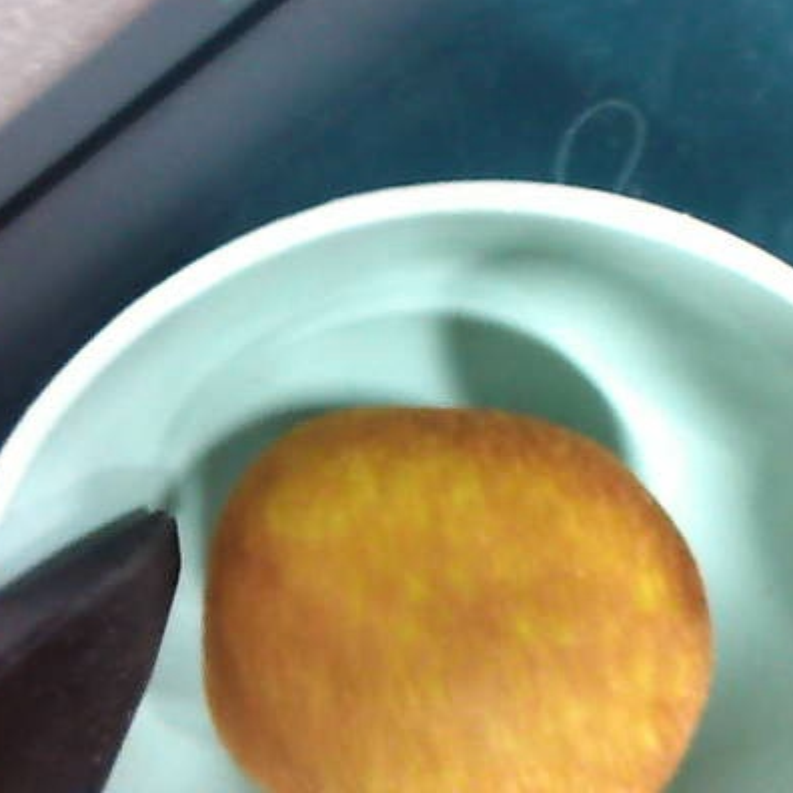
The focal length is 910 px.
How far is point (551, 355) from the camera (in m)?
0.146
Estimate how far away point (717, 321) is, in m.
0.123
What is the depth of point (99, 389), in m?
0.100
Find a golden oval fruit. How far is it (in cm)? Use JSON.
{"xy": [455, 601], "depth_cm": 10.8}
